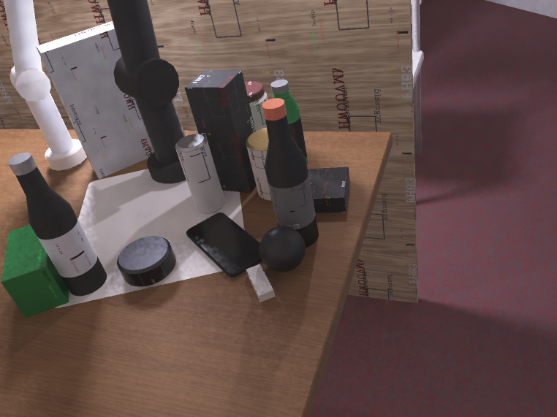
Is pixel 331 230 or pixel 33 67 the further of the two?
pixel 33 67

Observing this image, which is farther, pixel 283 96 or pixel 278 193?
pixel 283 96

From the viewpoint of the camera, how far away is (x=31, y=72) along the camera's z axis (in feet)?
3.349

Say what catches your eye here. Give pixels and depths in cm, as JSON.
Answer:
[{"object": "block", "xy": [260, 282], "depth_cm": 73.6}, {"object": "bottle", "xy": [288, 175], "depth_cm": 72.0}, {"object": "box", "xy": [224, 125], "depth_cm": 86.8}, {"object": "can", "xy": [200, 173], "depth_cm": 86.2}]

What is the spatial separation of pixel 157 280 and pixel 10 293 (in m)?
0.207

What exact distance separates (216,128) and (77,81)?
303mm

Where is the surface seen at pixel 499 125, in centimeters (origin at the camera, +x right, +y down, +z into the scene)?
(98.8, -37.2, 233.7)

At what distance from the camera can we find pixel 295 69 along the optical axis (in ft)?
4.116

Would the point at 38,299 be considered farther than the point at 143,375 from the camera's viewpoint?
Yes

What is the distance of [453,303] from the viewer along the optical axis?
159.1cm

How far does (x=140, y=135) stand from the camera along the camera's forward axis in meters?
1.084

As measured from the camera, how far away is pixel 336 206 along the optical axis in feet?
2.779

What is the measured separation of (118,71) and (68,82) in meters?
0.110

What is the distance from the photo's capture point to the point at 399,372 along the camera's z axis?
1437 millimetres

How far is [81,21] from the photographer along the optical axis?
1.366 meters

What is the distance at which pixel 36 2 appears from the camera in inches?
54.10

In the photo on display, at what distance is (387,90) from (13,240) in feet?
2.755

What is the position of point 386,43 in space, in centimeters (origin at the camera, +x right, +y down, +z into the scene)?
(23.6, -36.2, 114.7)
